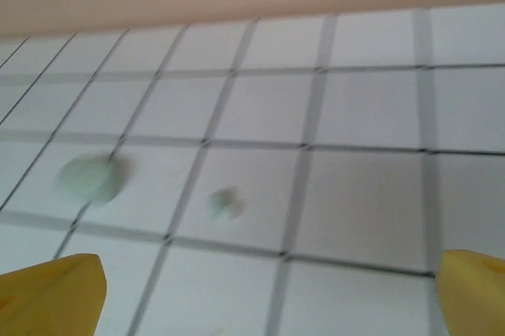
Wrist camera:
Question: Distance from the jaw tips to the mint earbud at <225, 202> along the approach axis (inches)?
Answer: About 7.2 inches.

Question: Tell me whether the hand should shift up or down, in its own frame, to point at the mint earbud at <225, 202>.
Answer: It's down in the gripper's frame.

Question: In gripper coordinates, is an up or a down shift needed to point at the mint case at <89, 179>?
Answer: Move down.

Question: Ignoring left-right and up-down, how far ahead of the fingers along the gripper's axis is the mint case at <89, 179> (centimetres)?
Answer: 21.1 centimetres ahead.

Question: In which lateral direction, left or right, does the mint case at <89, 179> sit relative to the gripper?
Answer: Hmm, left.

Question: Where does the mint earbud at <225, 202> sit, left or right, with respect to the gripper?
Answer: Left, as far as I can tell.

